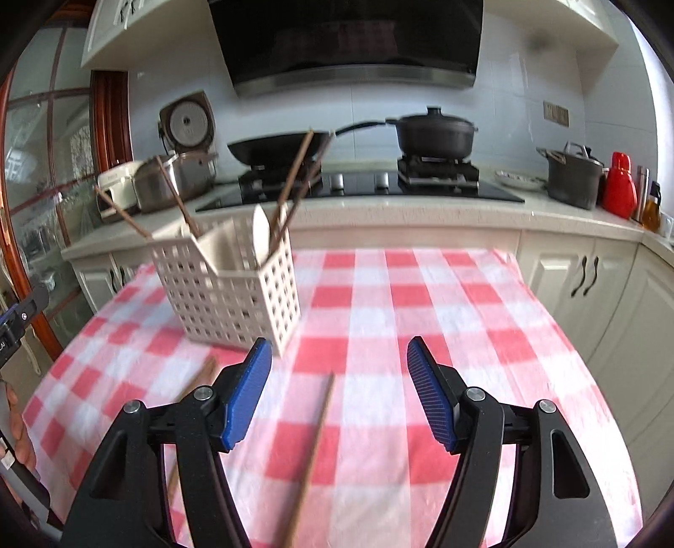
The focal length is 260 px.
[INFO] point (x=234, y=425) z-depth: 2.6 inches
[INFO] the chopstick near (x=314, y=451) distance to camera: 7.0 inches
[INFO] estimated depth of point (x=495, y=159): 34.9 inches
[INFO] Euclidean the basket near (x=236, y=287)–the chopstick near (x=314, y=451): 6.4 inches
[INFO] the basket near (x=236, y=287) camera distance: 9.2 inches
